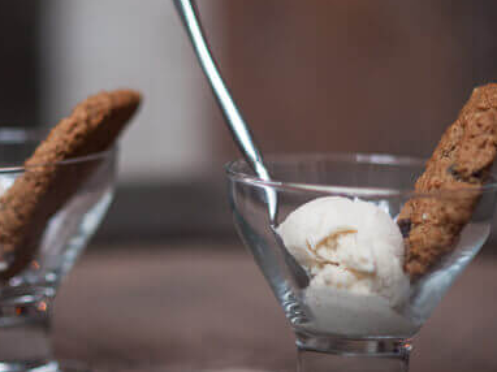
Planning a pinch grasp: is the vanilla ice cream scoop at (x=350, y=264) narrower than the 9.6 centimeters finger gap?
Yes
